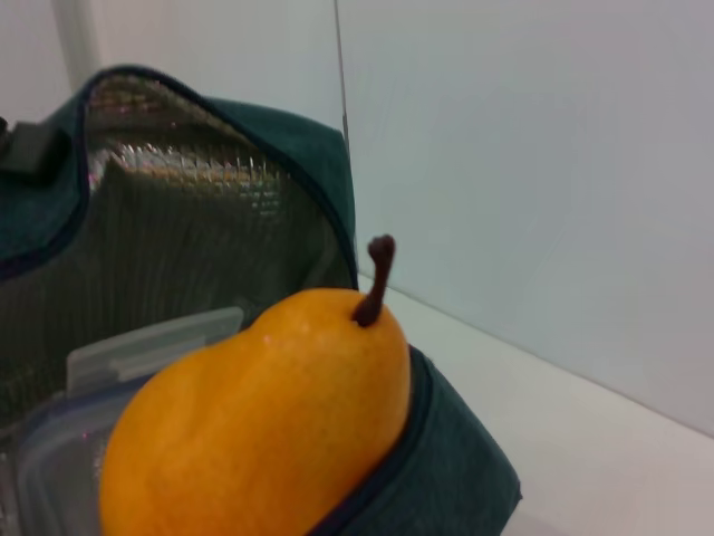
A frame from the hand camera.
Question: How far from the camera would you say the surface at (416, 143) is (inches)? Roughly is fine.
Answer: 20

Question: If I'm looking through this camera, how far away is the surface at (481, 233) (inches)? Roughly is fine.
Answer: 19

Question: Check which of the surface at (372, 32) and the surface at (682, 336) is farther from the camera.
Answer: surface at (372, 32)

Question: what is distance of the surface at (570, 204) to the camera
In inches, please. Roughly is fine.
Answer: 16

